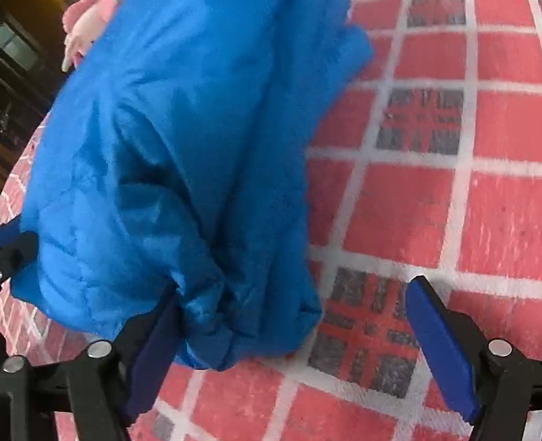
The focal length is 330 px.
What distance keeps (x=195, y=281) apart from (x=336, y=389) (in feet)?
0.221

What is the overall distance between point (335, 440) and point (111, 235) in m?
0.109

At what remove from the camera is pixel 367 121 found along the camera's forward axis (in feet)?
0.564

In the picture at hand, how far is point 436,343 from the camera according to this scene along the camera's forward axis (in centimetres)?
8.4

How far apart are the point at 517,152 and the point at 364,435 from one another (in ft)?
0.447

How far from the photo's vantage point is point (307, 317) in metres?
0.131

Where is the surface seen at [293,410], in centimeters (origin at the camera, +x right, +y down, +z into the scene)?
(0.7, 7.7, 11.9)

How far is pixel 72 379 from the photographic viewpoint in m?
0.063

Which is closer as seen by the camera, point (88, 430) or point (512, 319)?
point (88, 430)

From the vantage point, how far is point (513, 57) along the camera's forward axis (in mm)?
142

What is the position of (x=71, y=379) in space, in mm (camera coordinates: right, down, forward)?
(-49, 39, 63)

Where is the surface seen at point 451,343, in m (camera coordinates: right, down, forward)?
(0.047, 0.034, 0.075)

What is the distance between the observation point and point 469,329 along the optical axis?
0.256 feet

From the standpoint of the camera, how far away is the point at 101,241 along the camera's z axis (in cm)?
10.5

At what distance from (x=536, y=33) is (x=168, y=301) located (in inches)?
10.06

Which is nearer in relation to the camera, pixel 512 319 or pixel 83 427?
pixel 83 427

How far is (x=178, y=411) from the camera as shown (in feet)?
0.469

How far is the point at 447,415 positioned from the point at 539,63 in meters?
0.191

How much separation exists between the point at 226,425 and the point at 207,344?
0.167ft

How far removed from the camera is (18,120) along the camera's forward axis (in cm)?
232.5
